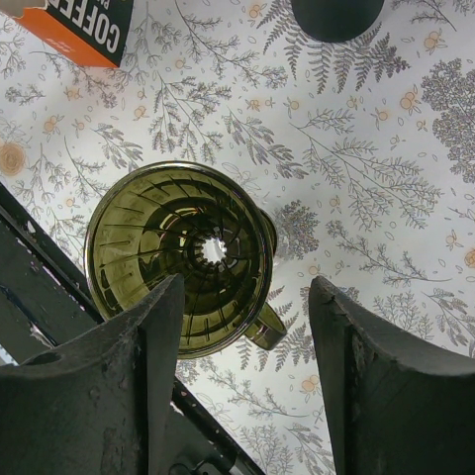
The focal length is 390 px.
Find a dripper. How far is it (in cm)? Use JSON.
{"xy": [181, 257], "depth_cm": 27.5}
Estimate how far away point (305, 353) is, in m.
0.405
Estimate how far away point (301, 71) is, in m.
0.394
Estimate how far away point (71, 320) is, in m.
0.455
